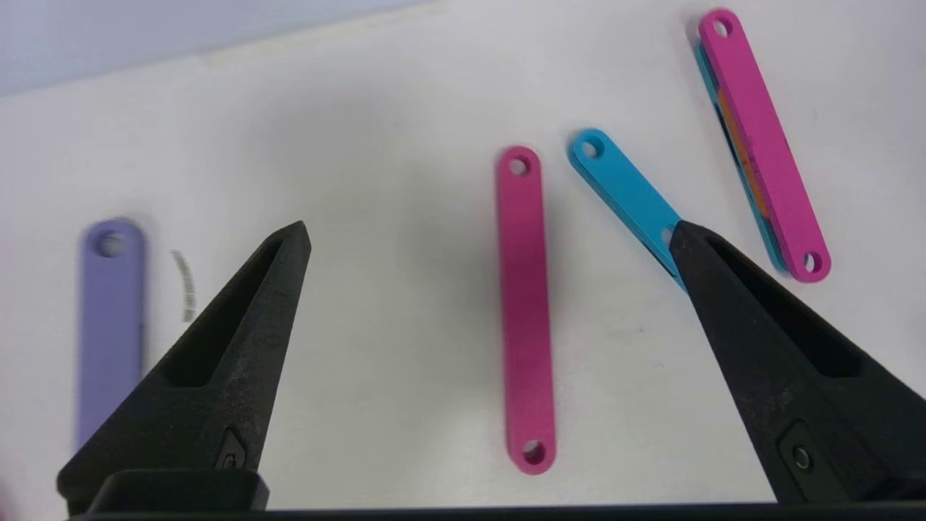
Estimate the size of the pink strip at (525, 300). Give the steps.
Actual span ≈ 13.1 cm
Edges: (519, 146), (532, 474)
Apparent span = √((532 - 519)² + (474 - 146)²) = 328 px
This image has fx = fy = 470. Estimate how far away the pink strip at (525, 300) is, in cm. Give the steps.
Depth = focal length · actual span / apparent span = 470 · 13.1 / 328 = 18.8 cm
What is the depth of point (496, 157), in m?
0.201
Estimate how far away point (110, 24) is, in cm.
18.4
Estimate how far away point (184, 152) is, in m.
0.182
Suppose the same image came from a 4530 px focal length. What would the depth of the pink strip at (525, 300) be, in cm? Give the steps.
Depth = focal length · actual span / apparent span = 4530 · 13.1 / 328 = 180.9 cm
